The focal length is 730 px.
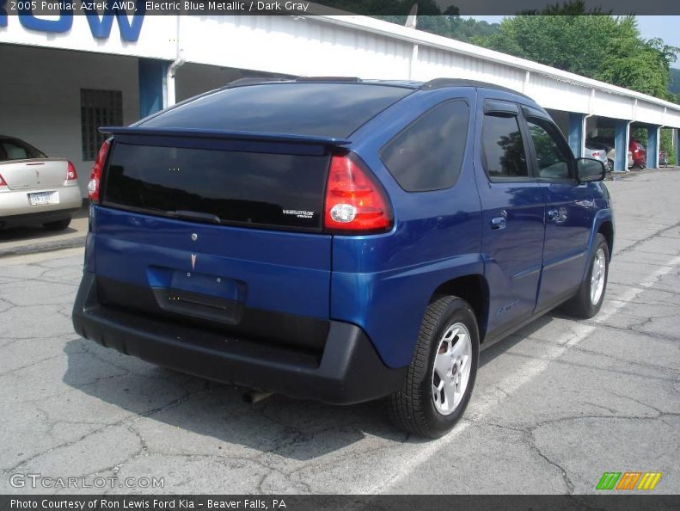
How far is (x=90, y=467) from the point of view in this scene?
3490mm

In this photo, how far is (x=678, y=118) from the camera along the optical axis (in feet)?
156

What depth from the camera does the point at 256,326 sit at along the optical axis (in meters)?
3.49

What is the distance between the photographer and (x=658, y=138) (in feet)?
145

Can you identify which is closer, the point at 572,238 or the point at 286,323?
the point at 286,323

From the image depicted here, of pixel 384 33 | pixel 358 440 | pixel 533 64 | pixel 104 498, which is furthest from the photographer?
pixel 533 64

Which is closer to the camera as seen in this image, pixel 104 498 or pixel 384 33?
pixel 104 498

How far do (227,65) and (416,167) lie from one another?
35.2ft

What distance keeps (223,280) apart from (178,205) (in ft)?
1.55

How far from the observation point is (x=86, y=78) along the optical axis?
16677 millimetres

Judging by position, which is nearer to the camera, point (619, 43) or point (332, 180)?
point (332, 180)

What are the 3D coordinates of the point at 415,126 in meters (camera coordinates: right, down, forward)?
(0.40, -0.68, 3.82)

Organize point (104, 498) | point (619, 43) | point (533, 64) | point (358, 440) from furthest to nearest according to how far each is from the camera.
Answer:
point (619, 43) → point (533, 64) → point (358, 440) → point (104, 498)

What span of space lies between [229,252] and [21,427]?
61.8 inches

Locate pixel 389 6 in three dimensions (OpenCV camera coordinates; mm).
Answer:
(4601, -23371, 68715)

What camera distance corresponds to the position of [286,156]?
3.42m

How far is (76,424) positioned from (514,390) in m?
2.66

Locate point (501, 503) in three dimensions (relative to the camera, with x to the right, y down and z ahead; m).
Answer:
(0.73, 1.12, 3.29)

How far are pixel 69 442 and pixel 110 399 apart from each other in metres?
0.60

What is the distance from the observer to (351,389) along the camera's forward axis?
3303mm

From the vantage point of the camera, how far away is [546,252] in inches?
200

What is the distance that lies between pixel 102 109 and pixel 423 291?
50.6 ft

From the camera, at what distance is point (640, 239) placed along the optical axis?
12054 mm
